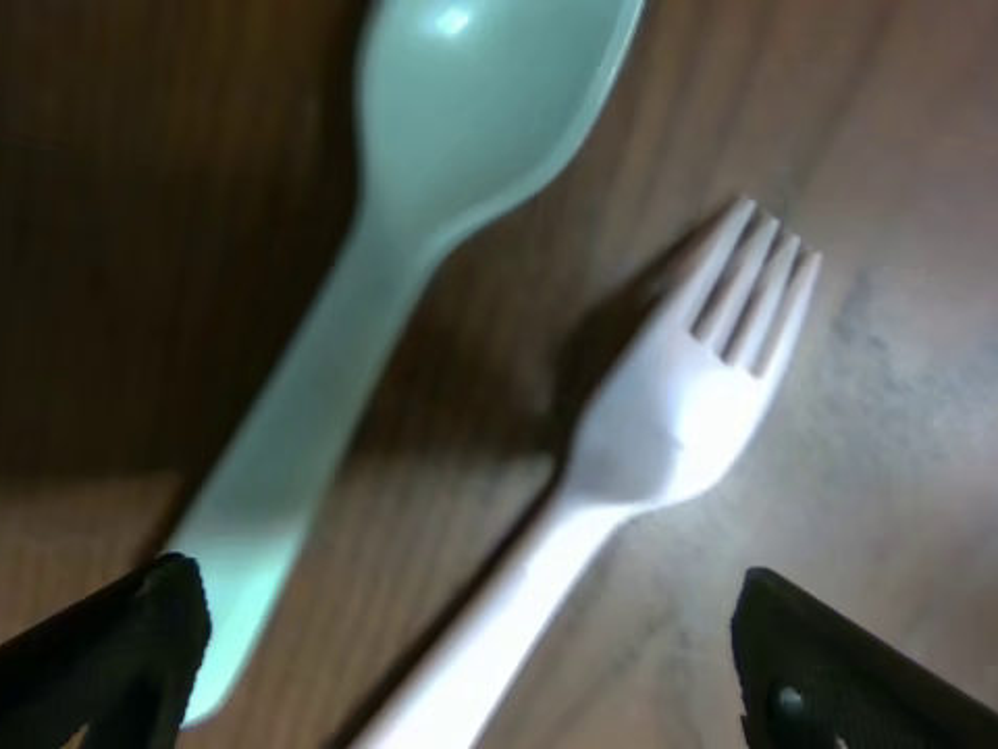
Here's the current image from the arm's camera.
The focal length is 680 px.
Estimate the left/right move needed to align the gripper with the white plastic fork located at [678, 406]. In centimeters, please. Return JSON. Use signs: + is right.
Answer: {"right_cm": 3.7}
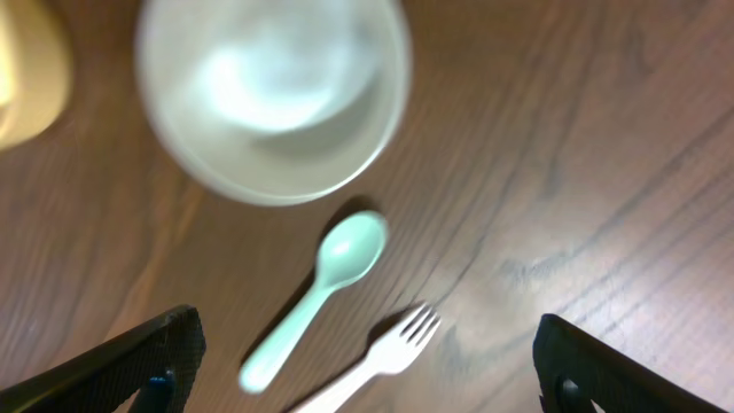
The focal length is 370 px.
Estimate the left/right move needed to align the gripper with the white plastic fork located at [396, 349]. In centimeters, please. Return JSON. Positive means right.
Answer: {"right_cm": 2.1}
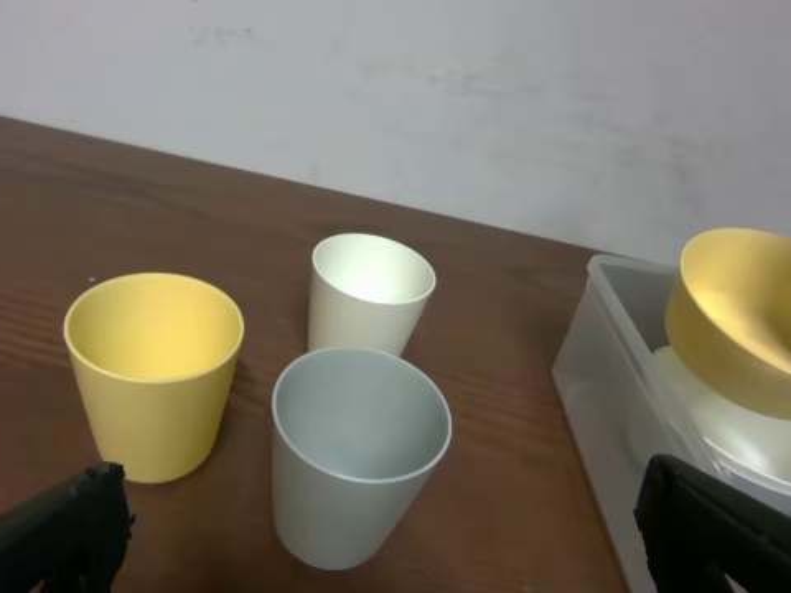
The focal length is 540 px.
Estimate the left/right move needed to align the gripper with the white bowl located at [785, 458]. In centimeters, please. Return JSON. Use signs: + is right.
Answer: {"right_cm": 24.9}
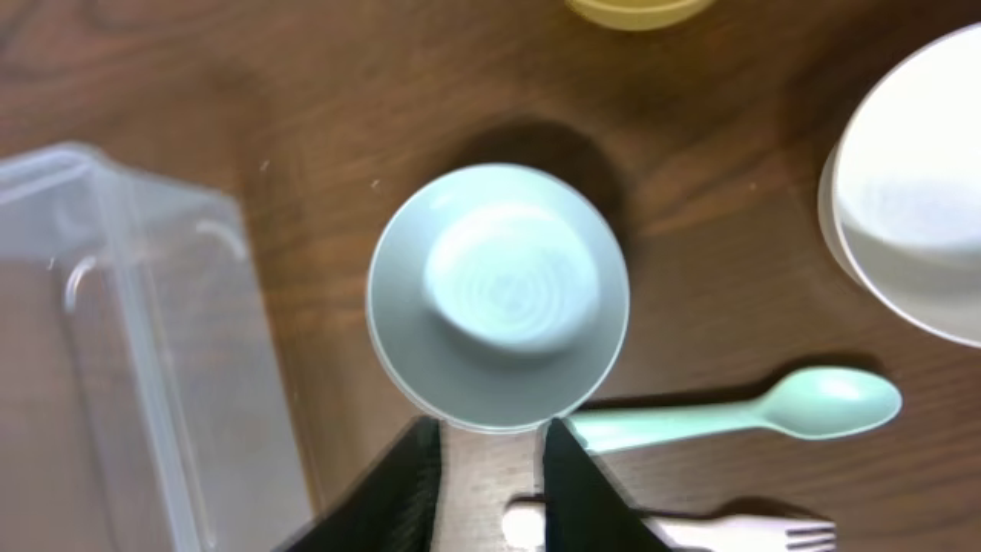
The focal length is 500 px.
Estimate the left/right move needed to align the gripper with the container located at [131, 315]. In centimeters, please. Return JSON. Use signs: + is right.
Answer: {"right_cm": -15.1}
